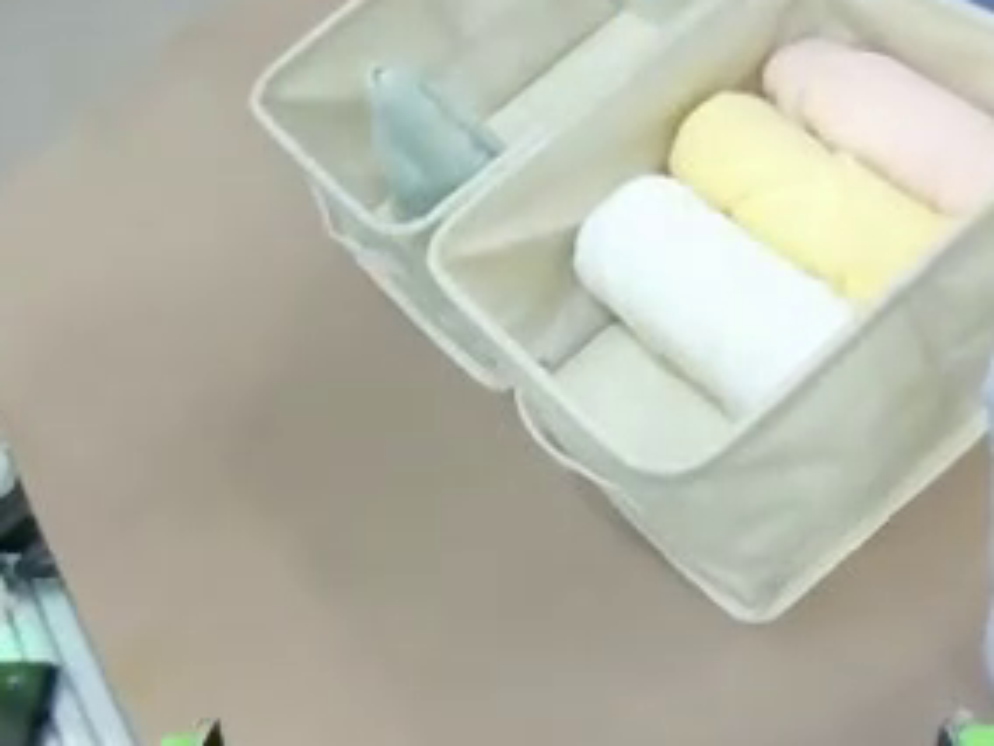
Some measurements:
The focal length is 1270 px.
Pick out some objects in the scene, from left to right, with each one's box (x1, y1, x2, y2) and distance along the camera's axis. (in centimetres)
1. white rolled towel: [574, 175, 854, 417], 61.6 cm
2. yellow rolled towel: [668, 91, 948, 301], 62.4 cm

